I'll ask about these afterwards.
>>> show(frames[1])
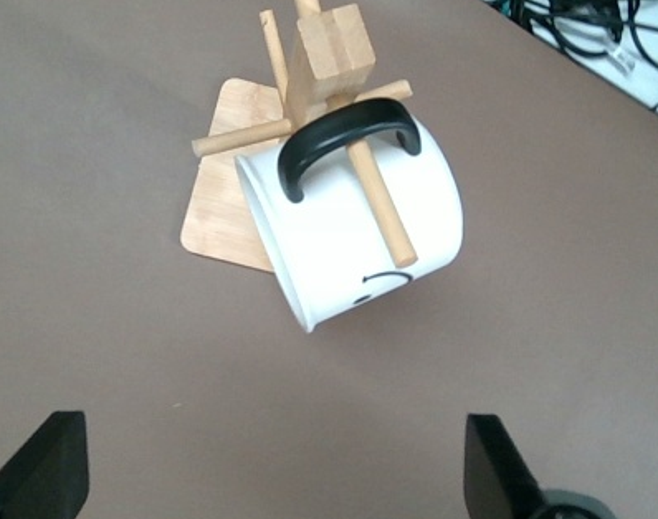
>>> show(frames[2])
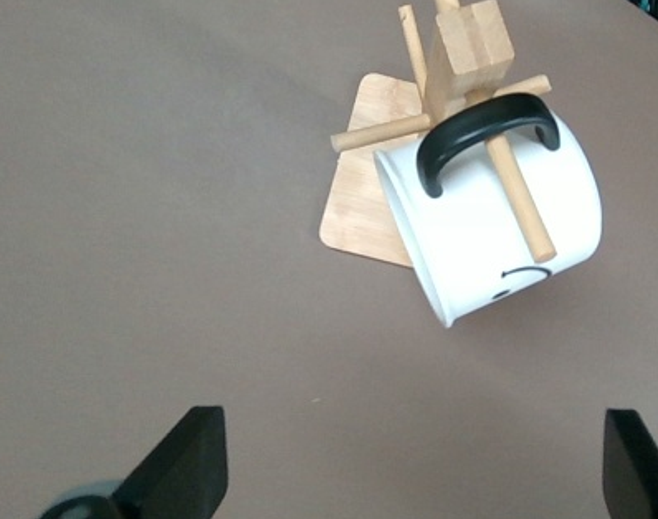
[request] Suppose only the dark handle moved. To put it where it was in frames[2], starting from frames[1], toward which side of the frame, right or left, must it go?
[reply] right
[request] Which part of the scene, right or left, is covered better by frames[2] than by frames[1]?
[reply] left
